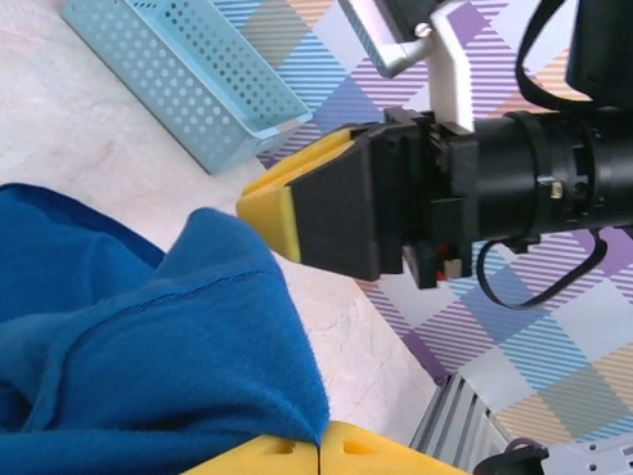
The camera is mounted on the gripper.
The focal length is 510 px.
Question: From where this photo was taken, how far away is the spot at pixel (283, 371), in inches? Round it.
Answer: 4 inches

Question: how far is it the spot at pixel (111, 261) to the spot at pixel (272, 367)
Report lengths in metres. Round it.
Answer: 0.33 metres

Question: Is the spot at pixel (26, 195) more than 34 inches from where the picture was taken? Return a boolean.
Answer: False

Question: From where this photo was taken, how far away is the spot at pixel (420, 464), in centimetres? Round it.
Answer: 7 centimetres

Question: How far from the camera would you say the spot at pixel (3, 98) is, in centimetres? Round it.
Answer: 47 centimetres

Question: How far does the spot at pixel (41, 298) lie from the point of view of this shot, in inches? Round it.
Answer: 14 inches

